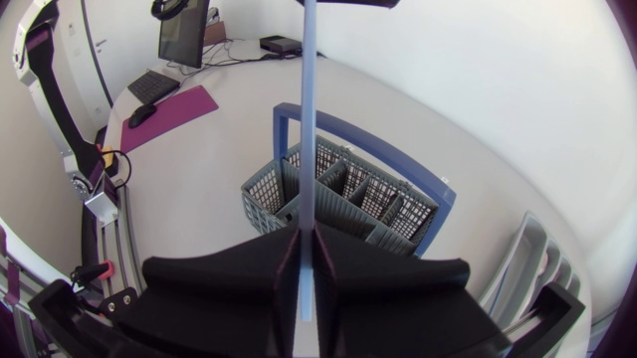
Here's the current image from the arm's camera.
the surface at (480, 123) depth value: 53.9 cm
sensor-to-surface at (271, 82) distance: 76.9 cm
depth reading for the surface at (238, 83): 77.3 cm
distance between the surface at (334, 76) and the surface at (480, 123): 54.8 cm
the surface at (248, 96) camera depth: 68.9 cm
